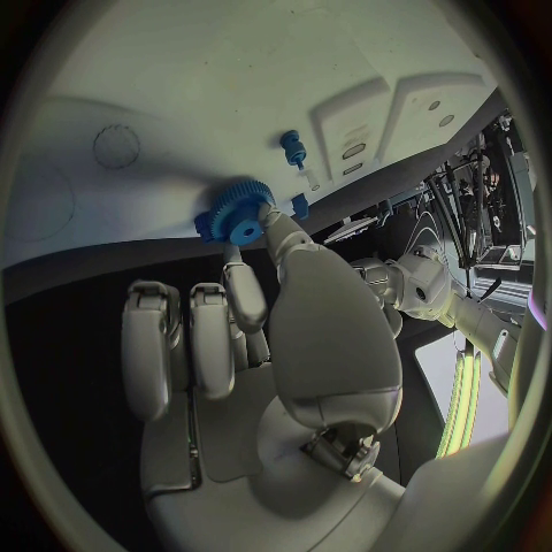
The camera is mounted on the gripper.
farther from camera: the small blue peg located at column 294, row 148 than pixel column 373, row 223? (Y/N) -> N
